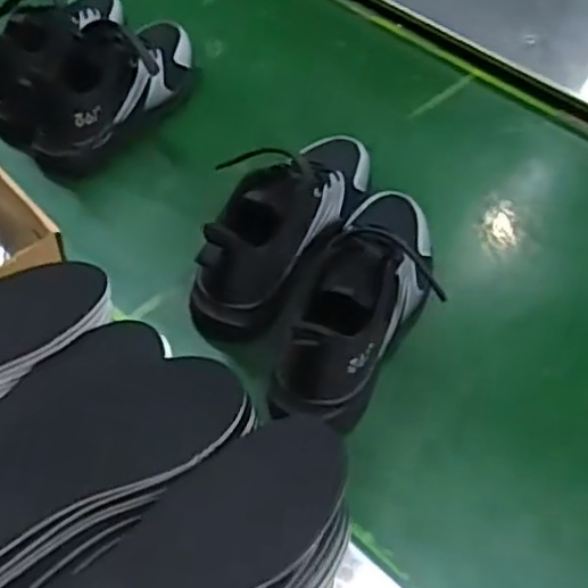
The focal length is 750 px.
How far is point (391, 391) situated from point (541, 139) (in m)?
0.371

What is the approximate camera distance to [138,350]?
1.625 ft

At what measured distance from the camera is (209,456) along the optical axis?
17.10 inches

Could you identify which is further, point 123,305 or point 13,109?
point 13,109

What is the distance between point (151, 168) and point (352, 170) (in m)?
0.219

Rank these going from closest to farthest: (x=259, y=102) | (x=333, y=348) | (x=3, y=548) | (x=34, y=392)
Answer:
(x=3, y=548)
(x=34, y=392)
(x=333, y=348)
(x=259, y=102)

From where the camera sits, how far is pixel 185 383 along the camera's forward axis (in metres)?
0.468

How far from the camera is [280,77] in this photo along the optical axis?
873 millimetres

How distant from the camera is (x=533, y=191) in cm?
79.1

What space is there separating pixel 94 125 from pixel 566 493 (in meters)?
0.538

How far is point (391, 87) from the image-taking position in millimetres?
868

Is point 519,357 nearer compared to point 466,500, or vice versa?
point 466,500

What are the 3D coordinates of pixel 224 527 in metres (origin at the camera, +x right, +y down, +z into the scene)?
(-0.040, 0.135, 0.431)

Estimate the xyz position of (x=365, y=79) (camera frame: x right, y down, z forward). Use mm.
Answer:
(83, -251, 876)

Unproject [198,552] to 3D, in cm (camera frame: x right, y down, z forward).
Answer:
(-5.4, 14.6, 42.1)

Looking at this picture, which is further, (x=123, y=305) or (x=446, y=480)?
(x=123, y=305)

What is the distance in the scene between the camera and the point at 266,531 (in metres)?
0.439

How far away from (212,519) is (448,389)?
268mm

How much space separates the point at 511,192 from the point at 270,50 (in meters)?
0.339

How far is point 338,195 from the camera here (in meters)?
0.678

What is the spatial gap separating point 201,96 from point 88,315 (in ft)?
1.369

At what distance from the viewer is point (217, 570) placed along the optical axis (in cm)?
42.4

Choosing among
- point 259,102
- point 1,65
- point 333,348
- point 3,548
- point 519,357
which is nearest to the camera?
point 3,548
